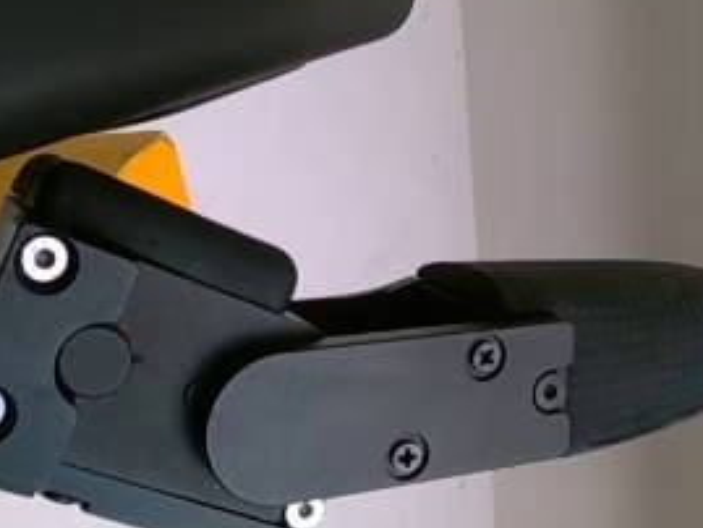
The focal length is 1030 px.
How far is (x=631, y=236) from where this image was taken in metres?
0.555

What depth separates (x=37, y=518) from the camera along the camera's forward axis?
0.848 feet

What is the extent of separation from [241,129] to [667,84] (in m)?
0.266

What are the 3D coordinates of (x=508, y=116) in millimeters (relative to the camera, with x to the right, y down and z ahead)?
(84, -80, 556)

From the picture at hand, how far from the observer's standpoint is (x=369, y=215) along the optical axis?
45.0 cm

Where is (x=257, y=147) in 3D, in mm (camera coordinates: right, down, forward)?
(-33, -41, 356)

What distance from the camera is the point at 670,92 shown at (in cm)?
51.9

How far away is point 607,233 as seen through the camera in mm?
559

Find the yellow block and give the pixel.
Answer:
(145, 171)

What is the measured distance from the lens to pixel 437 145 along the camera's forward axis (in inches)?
20.77

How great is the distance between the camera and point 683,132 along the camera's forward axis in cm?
52.3

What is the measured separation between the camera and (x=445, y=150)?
0.540 m
